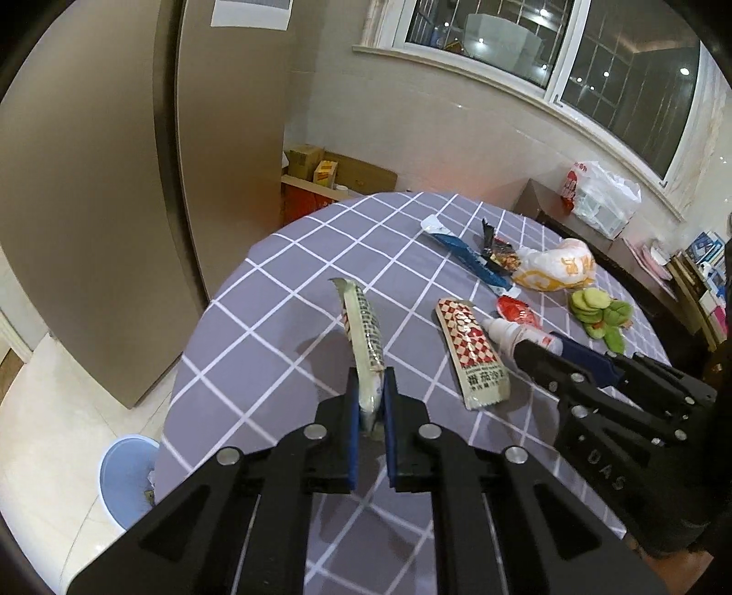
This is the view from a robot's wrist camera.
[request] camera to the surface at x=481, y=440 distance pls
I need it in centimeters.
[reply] It's about 12.9 cm away.
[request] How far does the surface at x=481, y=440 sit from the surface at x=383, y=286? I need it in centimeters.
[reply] Somewhere around 11.6 cm.
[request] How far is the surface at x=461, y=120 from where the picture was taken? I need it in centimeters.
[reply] I'd say 86.4 cm.
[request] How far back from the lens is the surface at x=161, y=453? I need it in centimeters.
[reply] I'd say 9.0 cm.
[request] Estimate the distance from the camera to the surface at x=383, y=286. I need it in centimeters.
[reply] Depth: 19.1 cm.
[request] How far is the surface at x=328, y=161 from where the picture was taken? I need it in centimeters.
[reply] 110.9 cm.
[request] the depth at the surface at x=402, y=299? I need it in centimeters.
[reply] 18.7 cm.
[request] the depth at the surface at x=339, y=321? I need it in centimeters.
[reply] Maybe 16.4 cm.
